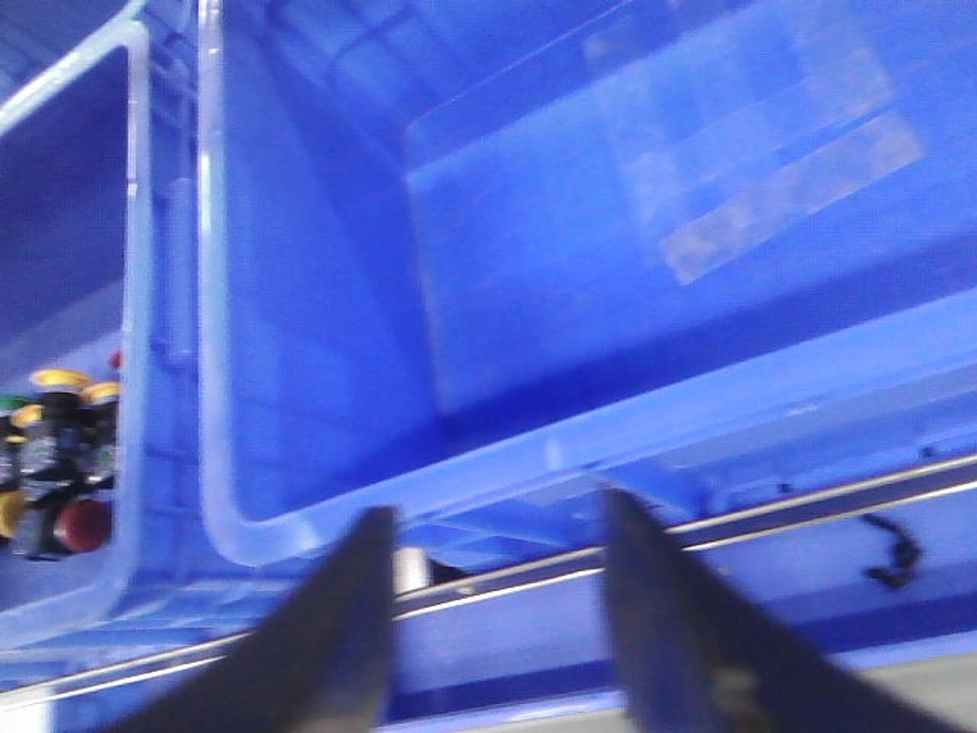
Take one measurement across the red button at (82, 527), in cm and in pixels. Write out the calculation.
Real size ≈ 3.4 cm
Opposite edges: (82, 500), (82, 552)
Apparent size = 552 − 500 = 52 px
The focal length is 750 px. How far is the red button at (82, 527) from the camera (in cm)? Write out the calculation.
Depth = focal length × real size / apparent size = 750 × 3.4 / 52 = 49.0 cm
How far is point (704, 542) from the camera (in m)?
0.307
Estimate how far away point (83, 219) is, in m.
0.564
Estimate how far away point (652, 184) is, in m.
0.412
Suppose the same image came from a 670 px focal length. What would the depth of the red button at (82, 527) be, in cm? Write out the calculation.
Depth = focal length × real size / apparent size = 670 × 3.4 / 52 = 43.8 cm
